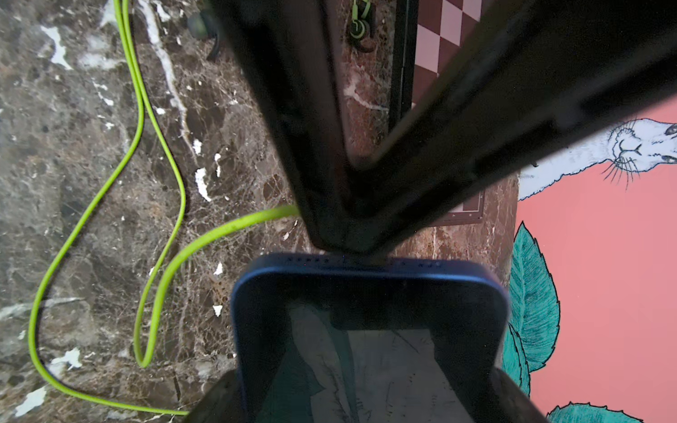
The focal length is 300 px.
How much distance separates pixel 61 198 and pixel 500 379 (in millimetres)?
222

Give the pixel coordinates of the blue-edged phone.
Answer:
(371, 355)

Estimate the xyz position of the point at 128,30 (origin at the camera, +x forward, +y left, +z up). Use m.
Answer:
(0.178, 0.117, 0.094)

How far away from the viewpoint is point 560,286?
0.460 meters

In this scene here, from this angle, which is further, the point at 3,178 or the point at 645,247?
the point at 645,247

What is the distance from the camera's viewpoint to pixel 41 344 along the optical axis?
7.03 inches

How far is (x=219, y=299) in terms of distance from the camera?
22.9 cm

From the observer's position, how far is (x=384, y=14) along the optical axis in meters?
0.279

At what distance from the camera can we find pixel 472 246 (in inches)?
16.11

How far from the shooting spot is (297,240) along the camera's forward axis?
258mm

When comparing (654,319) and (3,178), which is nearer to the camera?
(3,178)

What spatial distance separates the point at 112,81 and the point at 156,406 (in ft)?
0.638

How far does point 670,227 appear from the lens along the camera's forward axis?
35.7 cm

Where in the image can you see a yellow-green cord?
[268, 214]

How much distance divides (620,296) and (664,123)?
8.74 inches

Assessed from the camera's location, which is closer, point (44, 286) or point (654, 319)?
point (44, 286)

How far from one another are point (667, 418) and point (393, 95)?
52.6cm

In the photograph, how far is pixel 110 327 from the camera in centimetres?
19.5

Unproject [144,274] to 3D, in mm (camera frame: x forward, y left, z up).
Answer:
(201, 122, -37)
